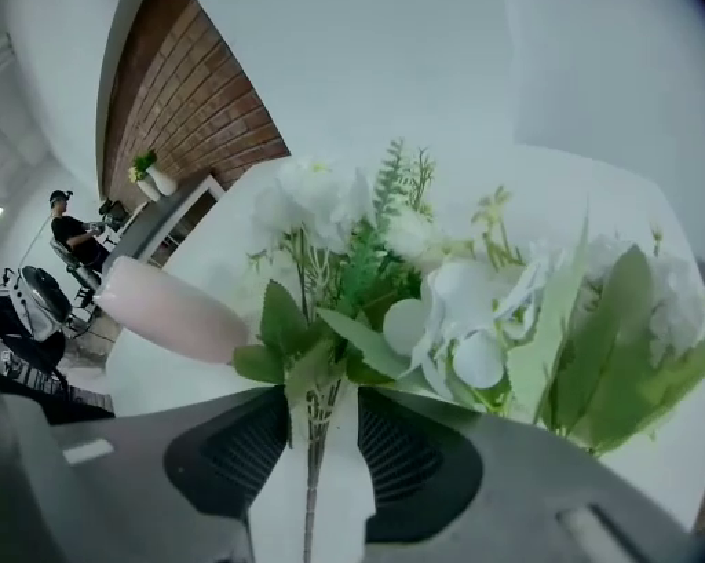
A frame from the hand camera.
Input: distance camera the point at (182,376)
No need to be exact. Use a full sentence.
Output: The camera is separated from the point at (182,376) by 20 cm.
Input: distance camera the point at (457,146)
No need to be exact. Use a full sentence.
Output: The camera is separated from the point at (457,146) by 26 cm.
Input: distance camera the point at (203,284)
No need to be exact. Use a full sentence.
Output: The camera is separated from the point at (203,284) by 27 cm.
Input: distance camera the point at (329,101)
No need to be exact. Use a full sentence.
Output: The camera is separated from the point at (329,101) by 27 cm.
Input: distance camera the point at (347,97)
No need to be exact. Use a full sentence.
Output: The camera is separated from the point at (347,97) by 26 cm.
Input: distance camera the point at (215,113)
No need to be exact. Use a full sentence.
Output: The camera is separated from the point at (215,113) by 52 cm.
Input: How far is the point at (395,99) from where the picture was taken? No need to be exact. Use a full sentence.
Output: The depth of the point at (395,99) is 24 cm.
Input: How far do you reckon the point at (203,284) is from the point at (457,146)? No need to be exact. Use a full sentence.
Output: The distance separating the point at (203,284) and the point at (457,146) is roughly 44 cm.
